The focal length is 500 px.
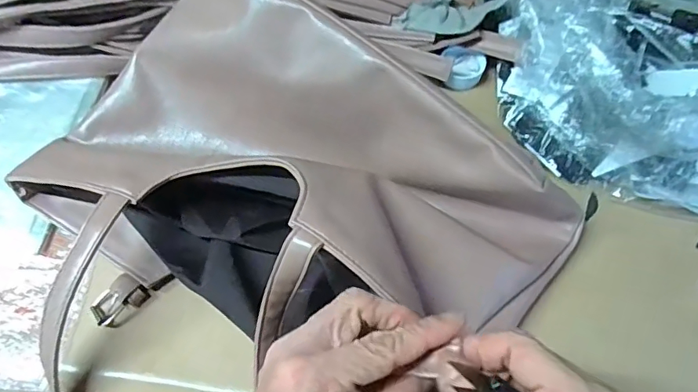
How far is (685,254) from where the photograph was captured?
1.349 ft

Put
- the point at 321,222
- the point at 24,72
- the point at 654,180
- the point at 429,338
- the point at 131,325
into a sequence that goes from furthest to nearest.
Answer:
the point at 24,72 → the point at 654,180 → the point at 131,325 → the point at 321,222 → the point at 429,338

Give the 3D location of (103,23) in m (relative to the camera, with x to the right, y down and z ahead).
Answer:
(-0.227, -0.157, 0.458)

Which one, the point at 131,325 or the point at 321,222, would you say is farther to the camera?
the point at 131,325

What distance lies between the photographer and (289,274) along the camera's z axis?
300 millimetres

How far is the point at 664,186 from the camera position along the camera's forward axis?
1.339 feet

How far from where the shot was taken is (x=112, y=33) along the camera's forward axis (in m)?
0.462

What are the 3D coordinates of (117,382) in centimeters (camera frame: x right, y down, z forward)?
(-17.2, 13.8, 35.8)

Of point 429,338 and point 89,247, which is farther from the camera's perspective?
point 89,247

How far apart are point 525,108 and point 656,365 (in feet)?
0.738

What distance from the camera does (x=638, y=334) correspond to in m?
0.392

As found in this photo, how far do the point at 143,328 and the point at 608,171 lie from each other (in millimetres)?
390

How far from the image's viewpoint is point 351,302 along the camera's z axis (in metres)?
0.256

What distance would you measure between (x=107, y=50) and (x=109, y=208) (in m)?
0.207

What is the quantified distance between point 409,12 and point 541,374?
34.5 cm

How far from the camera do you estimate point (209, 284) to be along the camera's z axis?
14.10 inches

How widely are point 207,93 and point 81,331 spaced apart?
21.3 cm

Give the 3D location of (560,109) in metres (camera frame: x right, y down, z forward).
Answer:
(0.177, -0.072, 0.444)

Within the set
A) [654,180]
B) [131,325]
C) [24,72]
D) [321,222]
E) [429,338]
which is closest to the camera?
[429,338]

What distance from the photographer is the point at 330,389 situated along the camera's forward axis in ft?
0.737

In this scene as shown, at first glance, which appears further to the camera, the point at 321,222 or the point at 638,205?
the point at 638,205

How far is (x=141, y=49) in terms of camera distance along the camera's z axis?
426mm

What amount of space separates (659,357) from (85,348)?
0.429 metres
